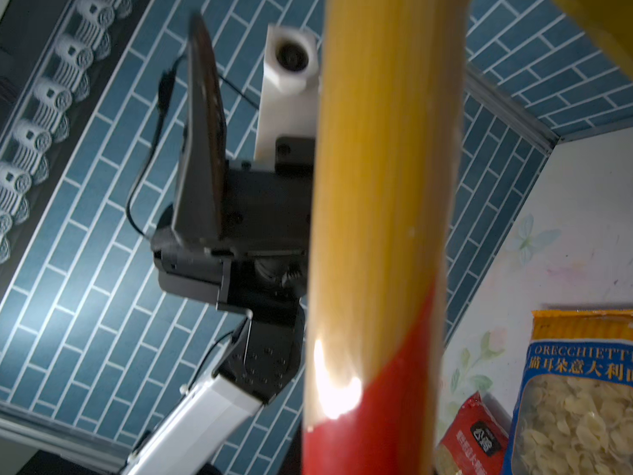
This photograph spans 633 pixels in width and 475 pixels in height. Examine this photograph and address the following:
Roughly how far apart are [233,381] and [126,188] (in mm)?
495

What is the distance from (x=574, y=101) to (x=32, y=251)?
105.6 centimetres

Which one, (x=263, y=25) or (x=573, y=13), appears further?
(x=263, y=25)

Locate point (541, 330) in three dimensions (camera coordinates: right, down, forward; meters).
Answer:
(0.330, 0.128, 0.383)

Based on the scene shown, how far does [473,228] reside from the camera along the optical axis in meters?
0.647

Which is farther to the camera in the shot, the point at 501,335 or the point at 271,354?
the point at 501,335

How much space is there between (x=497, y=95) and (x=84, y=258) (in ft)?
2.943

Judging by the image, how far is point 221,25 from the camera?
58.0 cm

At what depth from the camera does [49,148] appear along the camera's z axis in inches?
22.94

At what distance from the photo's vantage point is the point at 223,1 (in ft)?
1.887

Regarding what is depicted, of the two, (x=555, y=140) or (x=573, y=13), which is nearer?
(x=573, y=13)

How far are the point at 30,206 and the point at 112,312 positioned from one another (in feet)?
0.733

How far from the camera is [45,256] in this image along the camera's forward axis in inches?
23.71

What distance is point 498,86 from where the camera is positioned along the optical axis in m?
0.596

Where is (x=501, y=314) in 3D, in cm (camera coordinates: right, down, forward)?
(35.4, 13.8, 51.1)

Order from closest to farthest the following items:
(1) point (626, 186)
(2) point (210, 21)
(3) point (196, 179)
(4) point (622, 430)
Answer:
1. (3) point (196, 179)
2. (4) point (622, 430)
3. (1) point (626, 186)
4. (2) point (210, 21)

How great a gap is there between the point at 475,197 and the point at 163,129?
668 millimetres

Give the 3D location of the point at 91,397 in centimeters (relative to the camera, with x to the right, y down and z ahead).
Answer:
(-45.2, 30.4, 63.9)

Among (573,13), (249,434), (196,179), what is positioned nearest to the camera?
(196,179)

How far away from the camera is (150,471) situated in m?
0.271

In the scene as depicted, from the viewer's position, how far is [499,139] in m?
0.632

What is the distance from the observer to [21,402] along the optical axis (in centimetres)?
63.4

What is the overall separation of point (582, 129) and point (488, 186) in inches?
8.11
